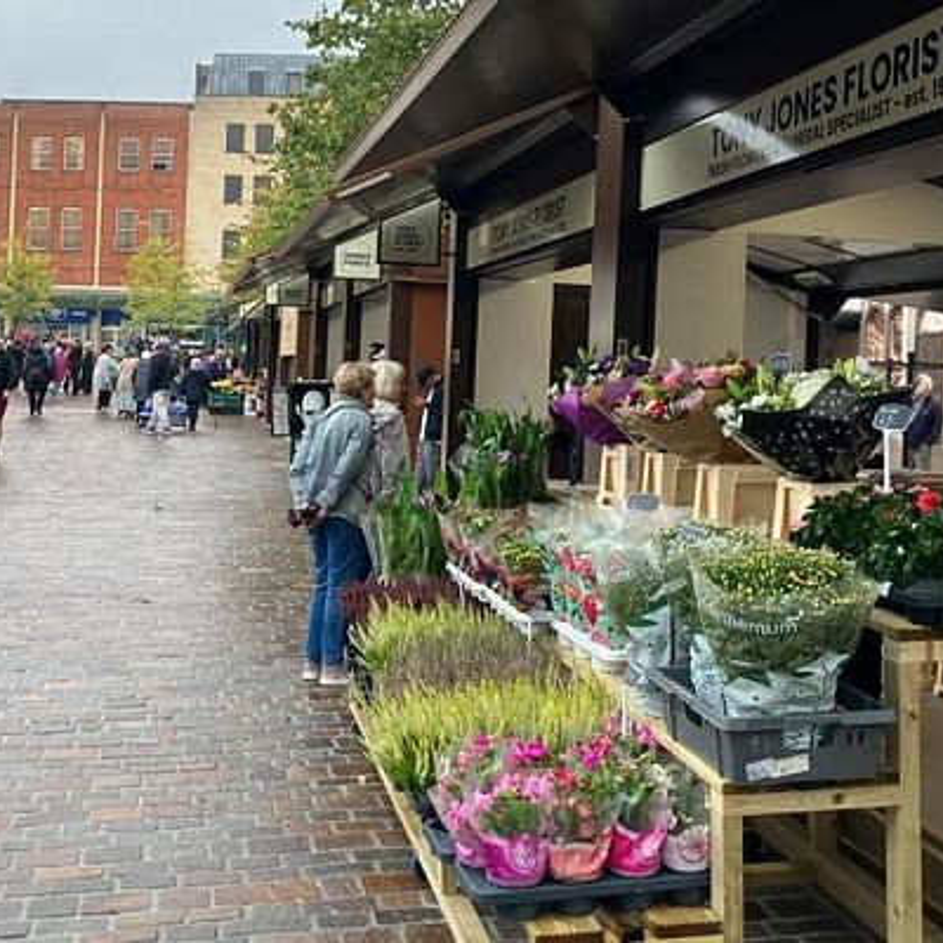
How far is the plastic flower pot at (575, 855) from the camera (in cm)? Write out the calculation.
Edge pixels: (547, 855), (608, 855)
Actual size ≈ 14.9 cm
Size in pixels = 608 - 547 = 61 px
Focal length ≈ 1410 px
Depth = focal length · actual size / size in pixels = 1410 · 14.9 / 61 = 344.4 cm
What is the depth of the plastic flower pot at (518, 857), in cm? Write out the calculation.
Edge pixels: (483, 860), (548, 860)
Actual size ≈ 15.7 cm
Size in pixels = 548 - 483 = 65 px
Depth = focal length · actual size / size in pixels = 1410 · 15.7 / 65 = 340.6 cm
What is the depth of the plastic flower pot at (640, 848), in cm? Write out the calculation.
Edge pixels: (608, 852), (663, 852)
Actual size ≈ 13.6 cm
Size in pixels = 663 - 608 = 55 px
Depth = focal length · actual size / size in pixels = 1410 · 13.6 / 55 = 348.7 cm
